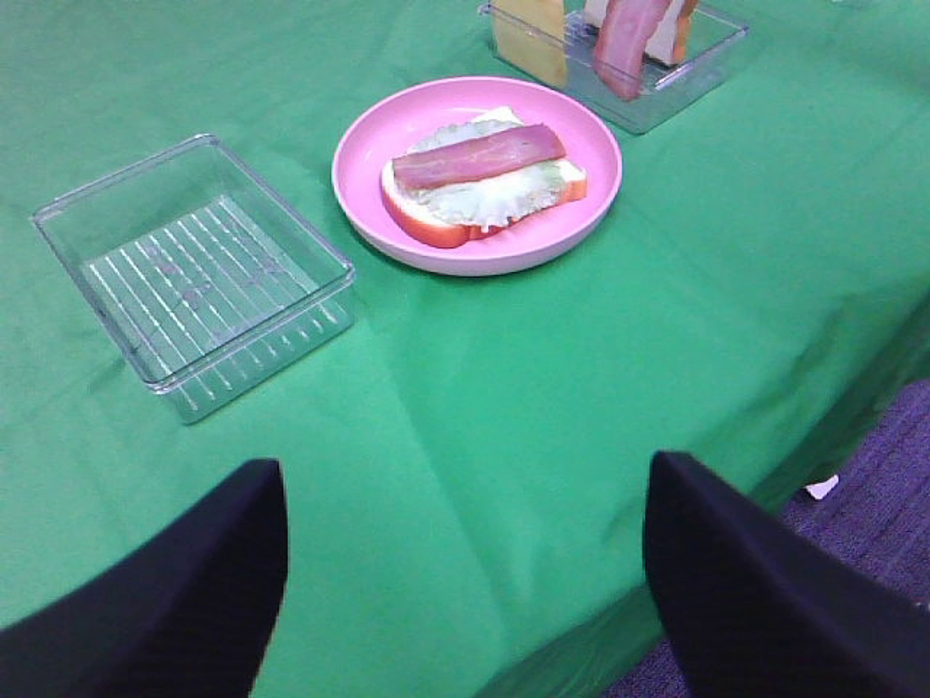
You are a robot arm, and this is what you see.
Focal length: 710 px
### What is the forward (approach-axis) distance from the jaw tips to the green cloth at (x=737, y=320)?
approx. 0.325 m

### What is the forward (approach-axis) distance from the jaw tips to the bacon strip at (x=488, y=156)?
approx. 0.426 m

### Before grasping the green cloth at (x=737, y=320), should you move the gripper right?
yes

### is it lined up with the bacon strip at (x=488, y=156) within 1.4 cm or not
no

